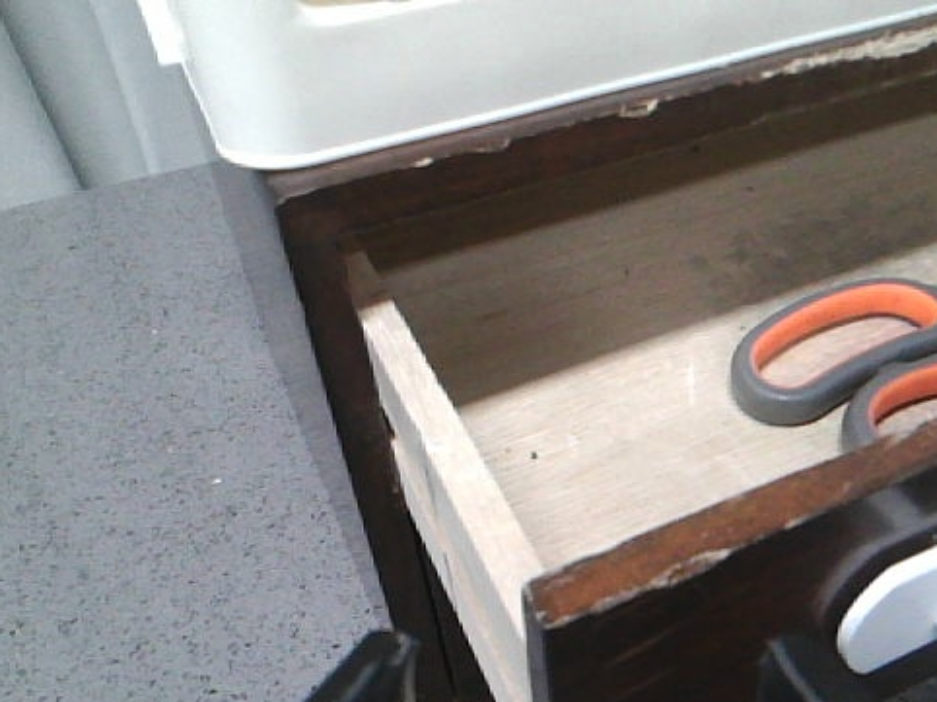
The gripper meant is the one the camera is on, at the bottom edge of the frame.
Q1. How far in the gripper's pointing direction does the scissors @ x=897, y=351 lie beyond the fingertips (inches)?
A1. 6.7 inches

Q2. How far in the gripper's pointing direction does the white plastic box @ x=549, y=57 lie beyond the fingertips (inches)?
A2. 4.9 inches

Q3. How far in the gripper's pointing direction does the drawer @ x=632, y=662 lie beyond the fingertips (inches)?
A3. 1.2 inches

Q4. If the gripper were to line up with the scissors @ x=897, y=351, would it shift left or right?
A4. right

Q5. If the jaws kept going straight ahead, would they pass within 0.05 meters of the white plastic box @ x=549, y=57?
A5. no

